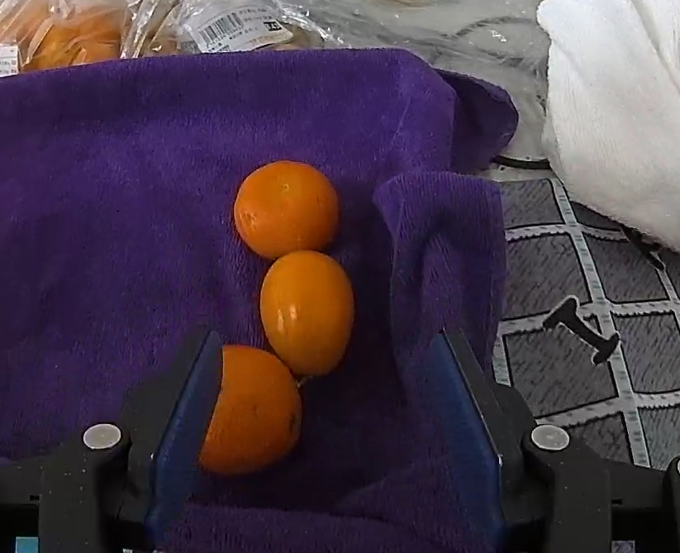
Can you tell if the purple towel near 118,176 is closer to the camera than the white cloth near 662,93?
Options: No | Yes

No

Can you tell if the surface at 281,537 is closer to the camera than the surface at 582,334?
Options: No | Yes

Yes

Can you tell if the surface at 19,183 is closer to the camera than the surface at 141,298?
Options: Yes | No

No

